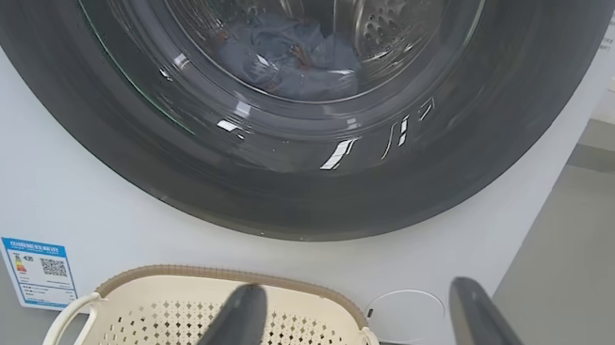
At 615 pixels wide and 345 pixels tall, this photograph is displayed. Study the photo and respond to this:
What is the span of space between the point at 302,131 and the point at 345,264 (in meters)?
0.169

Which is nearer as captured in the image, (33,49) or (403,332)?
(33,49)

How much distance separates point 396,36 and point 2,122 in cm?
35.8

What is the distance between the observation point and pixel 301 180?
428 millimetres

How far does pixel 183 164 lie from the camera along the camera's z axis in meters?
0.426

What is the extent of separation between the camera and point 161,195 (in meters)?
0.441

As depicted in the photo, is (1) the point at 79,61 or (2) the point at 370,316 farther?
(2) the point at 370,316

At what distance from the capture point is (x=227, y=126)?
1.452 feet

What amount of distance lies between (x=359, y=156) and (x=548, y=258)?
0.623m

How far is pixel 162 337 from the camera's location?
1.772 ft

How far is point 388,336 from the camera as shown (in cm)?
58.7

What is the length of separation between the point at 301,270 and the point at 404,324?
6.47 inches

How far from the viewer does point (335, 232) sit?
1.461 feet

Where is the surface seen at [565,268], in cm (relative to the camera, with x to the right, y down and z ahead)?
(50.2, 18.7, 82.4)

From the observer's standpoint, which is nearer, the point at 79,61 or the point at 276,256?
the point at 79,61

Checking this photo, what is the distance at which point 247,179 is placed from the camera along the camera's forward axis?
0.430 metres

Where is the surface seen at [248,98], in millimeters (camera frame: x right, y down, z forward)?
(-53, -68, 444)

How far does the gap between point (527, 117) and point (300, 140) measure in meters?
0.205

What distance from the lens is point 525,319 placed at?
68.7 centimetres

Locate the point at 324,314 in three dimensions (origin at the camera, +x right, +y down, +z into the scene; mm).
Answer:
(20, 163, 514)

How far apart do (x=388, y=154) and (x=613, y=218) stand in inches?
35.36
